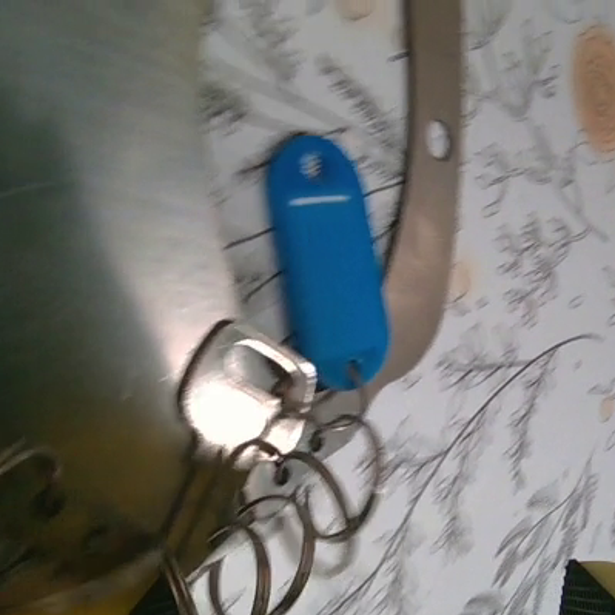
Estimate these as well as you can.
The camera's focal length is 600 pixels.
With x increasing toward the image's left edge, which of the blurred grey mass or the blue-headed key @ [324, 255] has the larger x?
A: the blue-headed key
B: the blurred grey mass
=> B
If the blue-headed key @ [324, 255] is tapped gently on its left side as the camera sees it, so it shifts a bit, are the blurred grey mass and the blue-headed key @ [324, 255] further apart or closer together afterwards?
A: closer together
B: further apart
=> B
